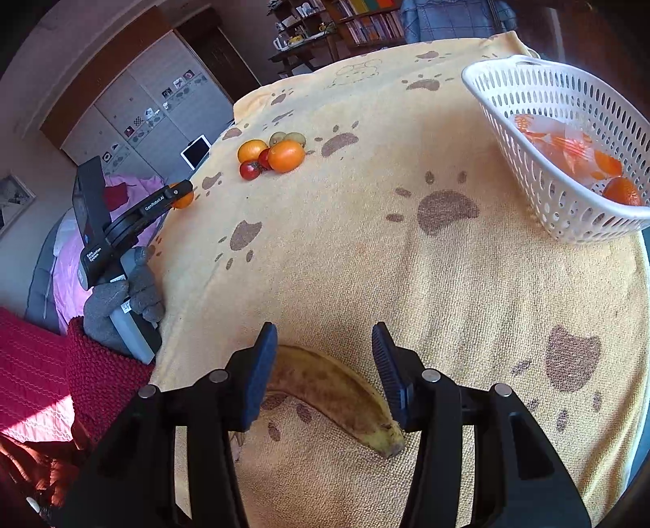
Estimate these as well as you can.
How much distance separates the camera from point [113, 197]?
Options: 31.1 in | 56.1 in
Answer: 56.1 in
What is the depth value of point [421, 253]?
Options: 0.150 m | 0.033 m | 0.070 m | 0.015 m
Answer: 0.150 m
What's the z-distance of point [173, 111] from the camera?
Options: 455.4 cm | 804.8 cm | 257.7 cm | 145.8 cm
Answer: 257.7 cm
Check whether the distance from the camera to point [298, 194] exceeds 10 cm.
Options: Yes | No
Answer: Yes
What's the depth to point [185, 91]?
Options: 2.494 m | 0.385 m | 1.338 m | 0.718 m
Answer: 2.494 m
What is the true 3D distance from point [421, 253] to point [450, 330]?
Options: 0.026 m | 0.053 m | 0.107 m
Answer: 0.053 m
